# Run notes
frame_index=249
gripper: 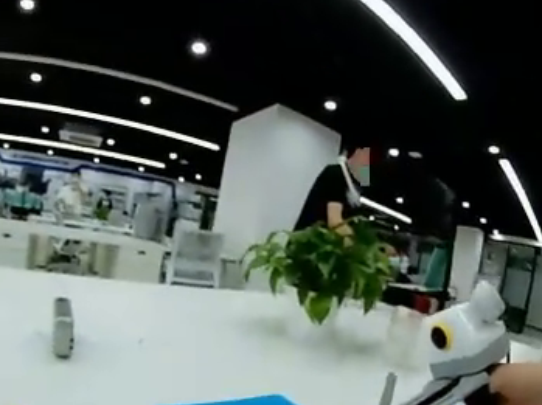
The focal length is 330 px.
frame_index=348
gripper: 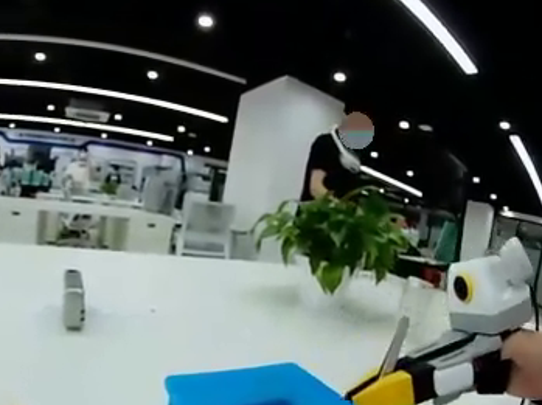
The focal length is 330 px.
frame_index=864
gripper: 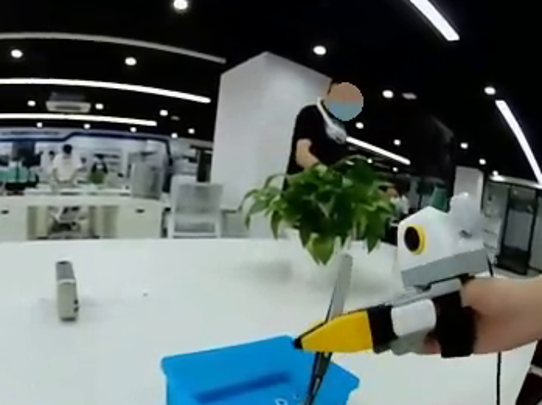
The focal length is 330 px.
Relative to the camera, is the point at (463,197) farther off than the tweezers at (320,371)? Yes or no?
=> yes
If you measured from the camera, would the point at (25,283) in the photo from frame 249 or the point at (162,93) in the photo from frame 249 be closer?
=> The point at (25,283) in the photo from frame 249 is in front.
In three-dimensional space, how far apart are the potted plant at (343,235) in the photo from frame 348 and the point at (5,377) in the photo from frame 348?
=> It's about 0.7 meters.
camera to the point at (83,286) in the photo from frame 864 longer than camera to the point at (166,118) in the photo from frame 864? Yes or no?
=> no
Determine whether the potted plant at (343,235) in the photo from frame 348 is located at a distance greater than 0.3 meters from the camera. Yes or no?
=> yes
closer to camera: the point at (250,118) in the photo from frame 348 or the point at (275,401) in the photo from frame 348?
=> The nearer one is the point at (275,401) in the photo from frame 348.
